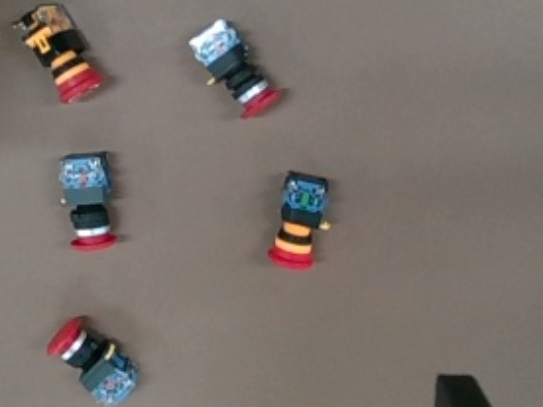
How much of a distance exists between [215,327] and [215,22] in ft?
0.866

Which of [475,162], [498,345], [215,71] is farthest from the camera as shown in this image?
[498,345]

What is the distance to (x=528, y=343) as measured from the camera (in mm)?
683

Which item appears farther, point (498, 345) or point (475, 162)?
point (498, 345)

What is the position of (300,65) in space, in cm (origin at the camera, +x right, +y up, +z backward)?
(2.3, 11.3, -61.9)

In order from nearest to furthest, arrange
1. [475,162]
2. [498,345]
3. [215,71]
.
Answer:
[215,71] < [475,162] < [498,345]

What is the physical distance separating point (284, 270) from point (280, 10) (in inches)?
8.68

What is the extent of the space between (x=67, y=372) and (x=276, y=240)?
23.0 centimetres

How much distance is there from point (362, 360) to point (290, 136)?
8.29 inches

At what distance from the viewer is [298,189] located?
615mm

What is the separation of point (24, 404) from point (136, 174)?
0.784ft

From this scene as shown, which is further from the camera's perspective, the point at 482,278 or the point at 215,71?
the point at 482,278

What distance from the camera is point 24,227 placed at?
2.154 ft

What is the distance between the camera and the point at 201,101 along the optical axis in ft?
2.057

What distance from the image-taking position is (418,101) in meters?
0.627

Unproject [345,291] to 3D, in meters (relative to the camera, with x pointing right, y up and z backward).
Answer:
(0.063, -0.075, -0.670)

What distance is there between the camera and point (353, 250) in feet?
2.167

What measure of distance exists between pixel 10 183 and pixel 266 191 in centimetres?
21.8

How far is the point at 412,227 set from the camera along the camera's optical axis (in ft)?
2.149

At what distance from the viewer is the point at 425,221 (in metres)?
0.653

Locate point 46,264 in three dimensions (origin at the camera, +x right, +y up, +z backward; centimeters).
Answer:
(-19.6, -5.2, -66.5)

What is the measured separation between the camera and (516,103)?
62.7cm

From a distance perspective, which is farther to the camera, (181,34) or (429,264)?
(429,264)
